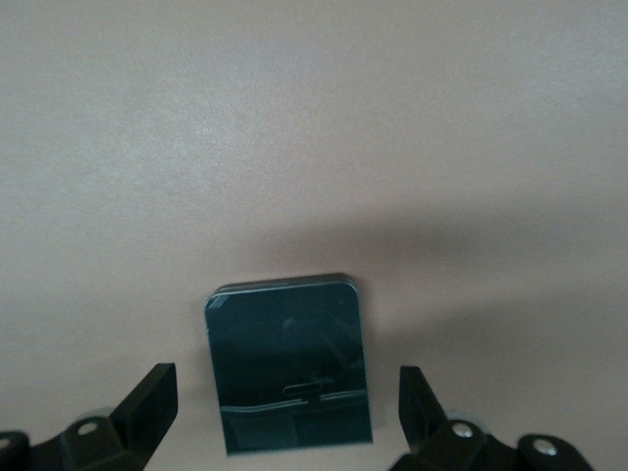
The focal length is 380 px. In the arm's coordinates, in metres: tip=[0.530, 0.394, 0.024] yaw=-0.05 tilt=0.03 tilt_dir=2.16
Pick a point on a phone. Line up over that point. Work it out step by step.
Phone: at (288, 374)
Going straight down, the gripper lands at: (293, 362)
Error right in the picture ≈ -0.002 m
Error up in the picture ≈ -0.006 m
Picture right, in the arm's axes = (cos(yaw), sin(yaw)) = (cos(-0.05), sin(-0.05)) = (0.999, -0.050)
Picture up, in the arm's axes = (-sin(yaw), cos(yaw)) = (0.050, 0.999)
Move = error right × picture right + error up × picture up = -0.002 × (0.999, -0.050) + (-0.006) × (0.050, 0.999) = (-0.002, -0.006) m
Goal = tip + move = (0.530, 0.394) + (-0.002, -0.006) = (0.528, 0.388) m
Distance to move = √((-0.002)² + (-0.006)²) = 0.006 m
Lined up already (within 0.02 m)? 0.006 < 0.02, so yes
